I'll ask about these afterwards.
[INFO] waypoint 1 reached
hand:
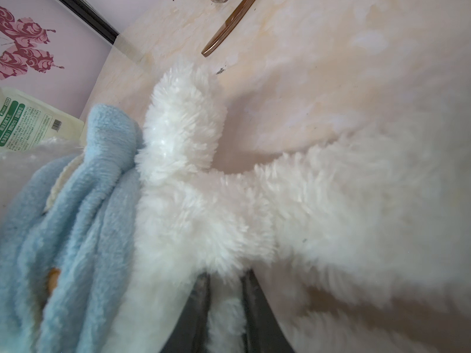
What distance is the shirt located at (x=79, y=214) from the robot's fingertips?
Around 3.2 inches
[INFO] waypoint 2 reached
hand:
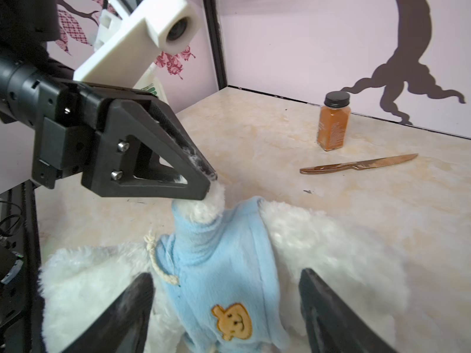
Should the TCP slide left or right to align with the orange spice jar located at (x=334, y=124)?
Right
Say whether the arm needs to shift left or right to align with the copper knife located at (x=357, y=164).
Right
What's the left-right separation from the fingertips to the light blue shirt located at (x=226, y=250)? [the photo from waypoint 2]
Right 0.1 inches
